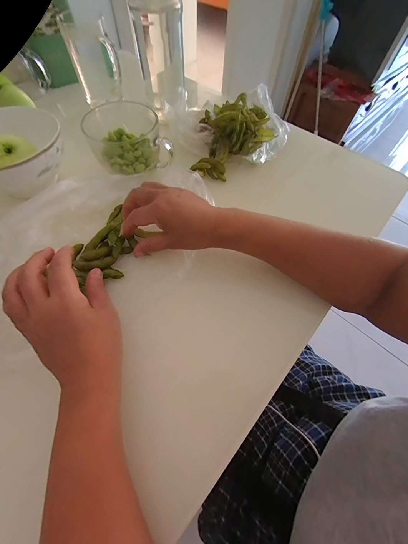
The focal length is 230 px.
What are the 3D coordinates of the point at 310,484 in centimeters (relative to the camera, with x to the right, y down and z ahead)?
(12.2, 24.4, 26.7)

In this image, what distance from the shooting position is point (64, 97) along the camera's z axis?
536mm

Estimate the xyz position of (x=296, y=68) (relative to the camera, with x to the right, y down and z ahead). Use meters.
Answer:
(0.572, -1.258, 1.438)

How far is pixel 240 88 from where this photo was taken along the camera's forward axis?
5.563 feet

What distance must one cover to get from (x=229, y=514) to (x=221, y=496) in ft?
0.073

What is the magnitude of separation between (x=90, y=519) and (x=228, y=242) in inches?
9.68

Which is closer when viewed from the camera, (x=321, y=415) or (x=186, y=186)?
(x=186, y=186)

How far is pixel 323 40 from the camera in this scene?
1.327m

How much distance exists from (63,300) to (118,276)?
0.328 feet

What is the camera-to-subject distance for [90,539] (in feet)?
0.468

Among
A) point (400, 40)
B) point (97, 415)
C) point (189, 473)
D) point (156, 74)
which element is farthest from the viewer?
point (400, 40)

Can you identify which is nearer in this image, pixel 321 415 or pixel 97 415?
pixel 97 415

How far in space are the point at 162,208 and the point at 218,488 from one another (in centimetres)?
42.5

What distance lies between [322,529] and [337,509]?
22 mm

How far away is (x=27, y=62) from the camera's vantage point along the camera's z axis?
1.591ft

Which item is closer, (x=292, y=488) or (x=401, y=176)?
(x=292, y=488)

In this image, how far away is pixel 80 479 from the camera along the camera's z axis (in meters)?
0.157

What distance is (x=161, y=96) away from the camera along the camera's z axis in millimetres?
408

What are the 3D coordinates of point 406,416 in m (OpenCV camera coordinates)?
(0.181, 0.129, 0.207)

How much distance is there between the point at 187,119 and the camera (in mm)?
380

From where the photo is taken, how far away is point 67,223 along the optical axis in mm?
313

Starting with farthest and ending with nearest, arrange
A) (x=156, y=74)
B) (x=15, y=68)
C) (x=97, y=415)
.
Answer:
(x=15, y=68) → (x=156, y=74) → (x=97, y=415)

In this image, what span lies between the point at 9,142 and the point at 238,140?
326 mm
